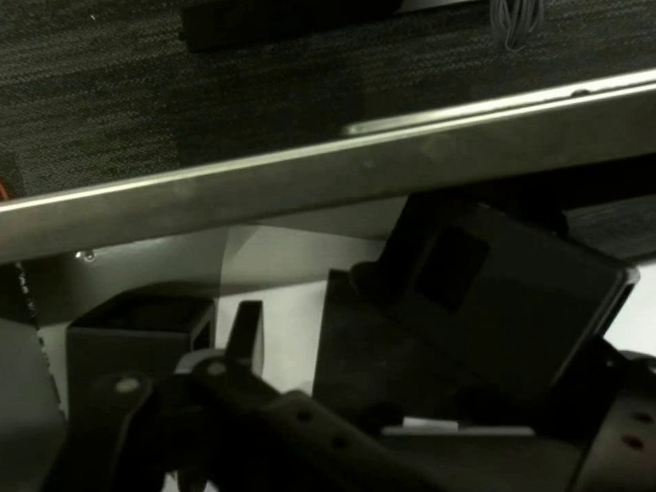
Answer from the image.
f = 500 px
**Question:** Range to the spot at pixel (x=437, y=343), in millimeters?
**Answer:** Roughly 157 mm from the viewpoint.

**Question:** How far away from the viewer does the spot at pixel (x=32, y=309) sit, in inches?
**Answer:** Roughly 8.5 in.

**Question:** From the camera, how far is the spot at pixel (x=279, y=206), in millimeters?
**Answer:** Roughly 135 mm from the viewpoint.

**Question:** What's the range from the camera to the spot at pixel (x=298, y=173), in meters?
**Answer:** Estimated at 0.132 m.

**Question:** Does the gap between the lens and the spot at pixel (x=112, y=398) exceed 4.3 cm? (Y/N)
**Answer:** Y

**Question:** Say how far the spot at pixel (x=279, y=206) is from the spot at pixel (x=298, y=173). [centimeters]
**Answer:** Straight line: 1.0 cm.

